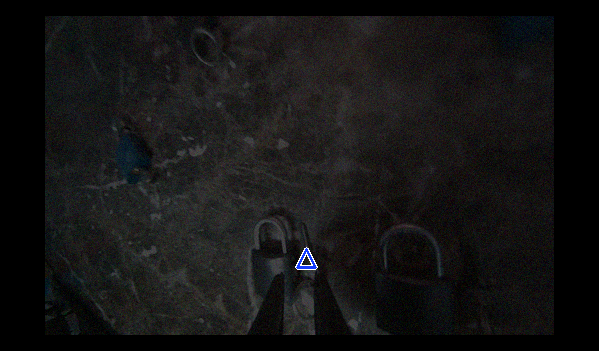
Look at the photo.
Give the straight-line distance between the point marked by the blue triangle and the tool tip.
Right now, the point marked by the blue triangle is 2.3 cm from the gripper tips.
